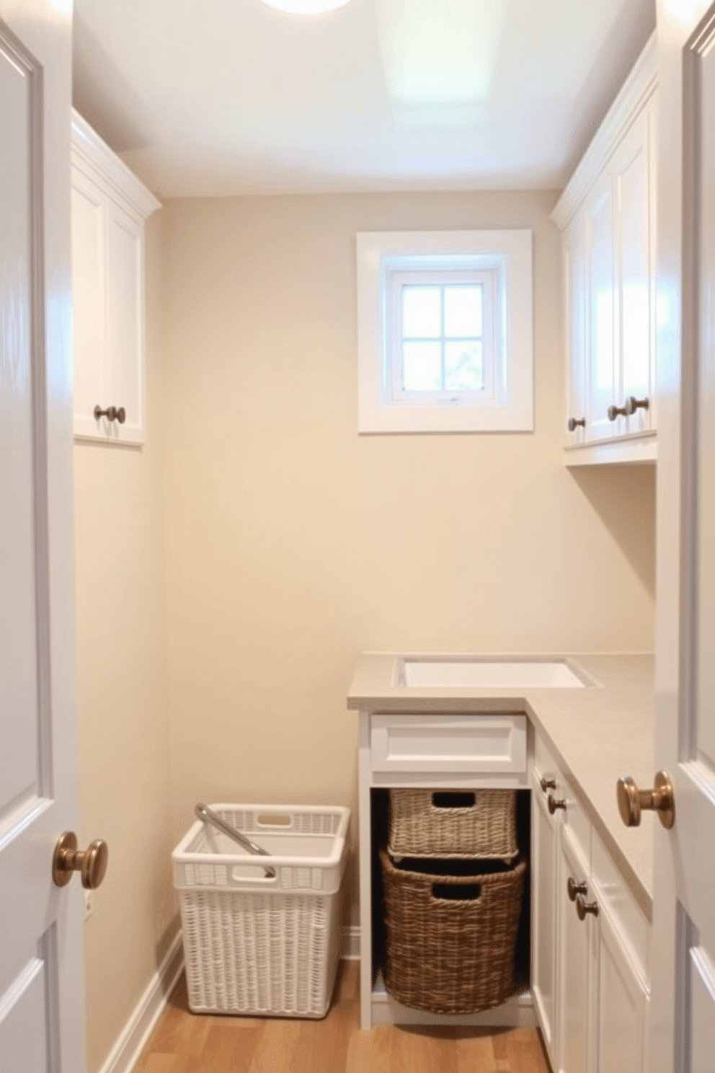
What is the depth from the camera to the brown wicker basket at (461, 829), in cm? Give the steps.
Edges: (390, 824), (516, 826)
True span parallel to the image plane ≈ 33.2 cm
Span in the image = √((516 − 390)² + (826 − 824)²) = 126 px
Focal length ≈ 920 px
Depth = focal length × true span / span in the image = 920 × 33.2 / 126 = 242.4 cm
